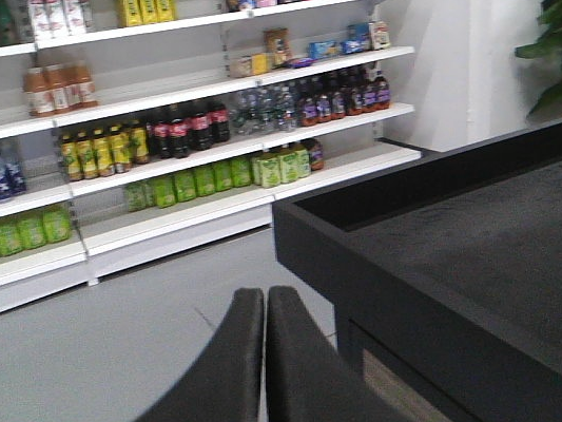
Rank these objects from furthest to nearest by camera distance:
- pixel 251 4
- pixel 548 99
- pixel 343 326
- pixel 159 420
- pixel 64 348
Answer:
pixel 548 99
pixel 251 4
pixel 64 348
pixel 343 326
pixel 159 420

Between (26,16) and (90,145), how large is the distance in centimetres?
56.6

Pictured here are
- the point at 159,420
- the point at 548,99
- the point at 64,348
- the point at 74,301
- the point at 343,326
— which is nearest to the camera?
the point at 159,420

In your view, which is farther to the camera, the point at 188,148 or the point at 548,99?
the point at 548,99

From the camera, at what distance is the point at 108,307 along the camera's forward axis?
2044 millimetres

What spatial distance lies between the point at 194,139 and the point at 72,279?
2.689ft

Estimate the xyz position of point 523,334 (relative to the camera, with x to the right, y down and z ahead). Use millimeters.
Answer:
(203, 104, 454)

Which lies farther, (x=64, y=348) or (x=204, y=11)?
(x=204, y=11)

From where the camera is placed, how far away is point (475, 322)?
1.551ft

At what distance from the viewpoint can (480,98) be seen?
264.2cm

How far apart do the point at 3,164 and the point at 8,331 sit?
26.15 inches

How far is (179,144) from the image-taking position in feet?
7.77

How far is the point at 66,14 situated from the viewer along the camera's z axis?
6.635ft

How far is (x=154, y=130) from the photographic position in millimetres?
2356

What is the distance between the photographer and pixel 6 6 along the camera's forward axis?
2.08 m

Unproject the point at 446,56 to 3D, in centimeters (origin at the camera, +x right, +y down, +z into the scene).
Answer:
(84.7, -79.5, 270.4)

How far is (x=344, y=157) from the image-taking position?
2956mm

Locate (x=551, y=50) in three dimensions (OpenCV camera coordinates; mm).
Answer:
(1246, -744, 2452)

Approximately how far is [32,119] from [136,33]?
56.3 cm

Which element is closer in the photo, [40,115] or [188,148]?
[40,115]

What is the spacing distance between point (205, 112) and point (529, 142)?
1.73 m

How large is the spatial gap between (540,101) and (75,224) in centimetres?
236.3

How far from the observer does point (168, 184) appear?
8.230 ft
